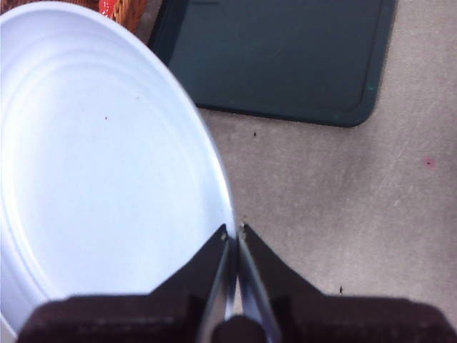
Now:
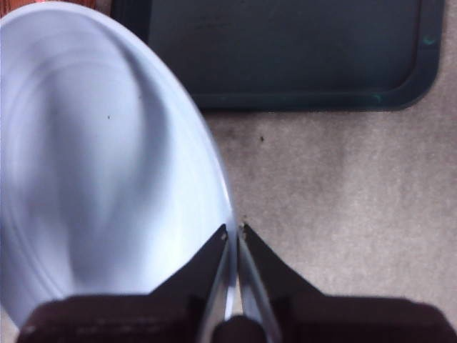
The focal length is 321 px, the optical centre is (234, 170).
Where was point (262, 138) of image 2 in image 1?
[255, 134]
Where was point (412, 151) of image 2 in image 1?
[354, 154]
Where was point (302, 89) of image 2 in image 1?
[288, 105]
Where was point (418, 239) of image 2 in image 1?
[352, 210]
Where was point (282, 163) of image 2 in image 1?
[267, 152]
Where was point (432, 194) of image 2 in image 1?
[363, 182]
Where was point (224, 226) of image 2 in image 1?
on the gripper
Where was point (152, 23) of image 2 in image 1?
[185, 43]
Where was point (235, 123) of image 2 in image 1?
[236, 121]
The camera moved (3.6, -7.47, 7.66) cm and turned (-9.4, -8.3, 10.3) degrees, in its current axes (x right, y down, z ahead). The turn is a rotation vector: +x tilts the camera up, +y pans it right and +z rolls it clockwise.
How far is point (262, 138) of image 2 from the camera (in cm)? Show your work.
Same point in image 1: (255, 134)
Lens distortion: small
Without the rotation = (255, 134) rotated by (9.4, 8.3, -10.3) degrees = (292, 70)
Shift in y = 70 - 138 = -68 px
Pixels from centre = 70 - 170 = -100 px
Depth = (focal length * move down - pixels from centre * move ahead) / shift = (321 * (-7.47) - (-100) * 7.66) / (-68) = (-2397.87 - (-766)) / (-68) = -1631.87 / (-68) = 24.0 cm
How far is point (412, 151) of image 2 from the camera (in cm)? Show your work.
Same point in image 1: (354, 154)
Lens distortion: small
Without the rotation = (354, 154) rotated by (9.4, 8.3, -10.3) degrees = (404, 69)
Shift in y = 69 - 151 = -82 px
Pixels from centre = 69 - 170 = -101 px
Depth = (focal length * move down - pixels from centre * move ahead) / shift = (321 * (-7.47) - (-101) * 7.66) / (-82) = (-2397.87 - (-773.66)) / (-82) = -1624.21 / (-82) = 19.8 cm
